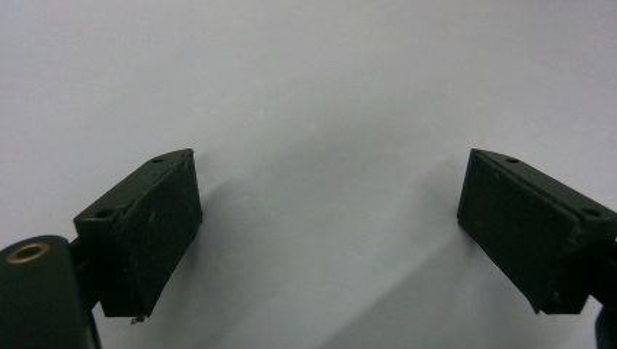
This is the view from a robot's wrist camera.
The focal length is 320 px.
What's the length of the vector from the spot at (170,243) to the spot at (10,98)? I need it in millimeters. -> 100 mm.
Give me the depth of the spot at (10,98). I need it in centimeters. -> 11.6 cm.
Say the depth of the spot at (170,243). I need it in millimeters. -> 74 mm.
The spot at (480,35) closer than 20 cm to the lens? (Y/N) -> Y.
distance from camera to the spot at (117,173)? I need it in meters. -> 0.105 m.
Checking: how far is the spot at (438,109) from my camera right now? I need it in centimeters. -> 11.8 cm.
